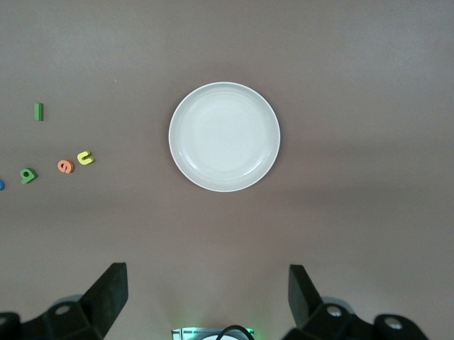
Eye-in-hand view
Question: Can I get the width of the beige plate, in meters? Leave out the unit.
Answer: 0.199

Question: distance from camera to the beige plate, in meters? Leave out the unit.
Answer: 0.508

